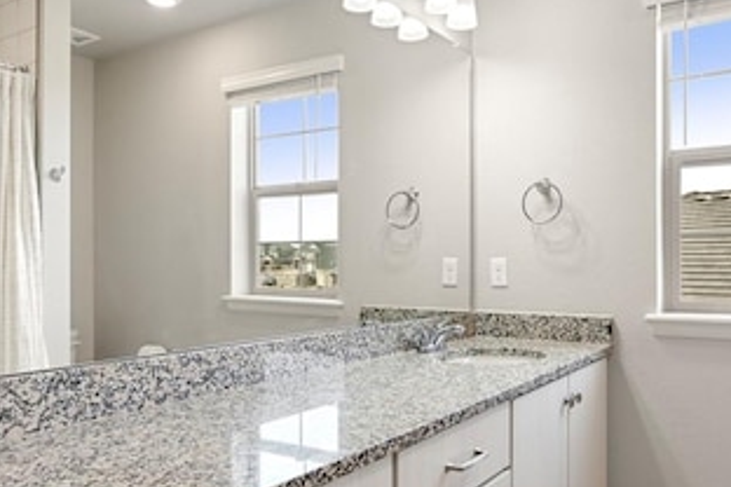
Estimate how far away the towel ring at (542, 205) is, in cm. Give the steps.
Edges: (542, 178), (542, 226)
Actual span: about 19.0 cm
Span in pixels = 226 - 178 = 48 px
Focal length: about 640 px
Distance from the camera = focal length * actual span / span in pixels = 640 * 19.0 / 48 = 253.3 cm
